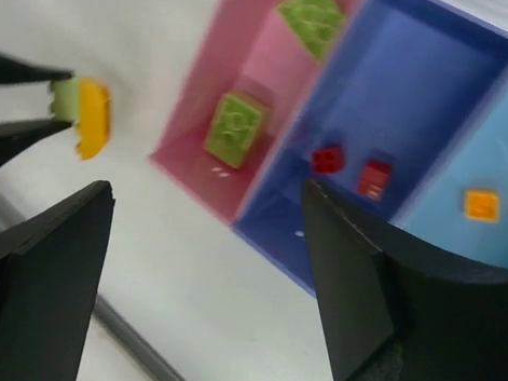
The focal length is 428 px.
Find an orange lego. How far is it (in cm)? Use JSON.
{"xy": [482, 203], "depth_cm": 24.7}
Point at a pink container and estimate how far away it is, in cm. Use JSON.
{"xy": [219, 64], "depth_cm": 28.8}
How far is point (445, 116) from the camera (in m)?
0.26
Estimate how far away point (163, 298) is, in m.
0.41
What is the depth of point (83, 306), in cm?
11.9
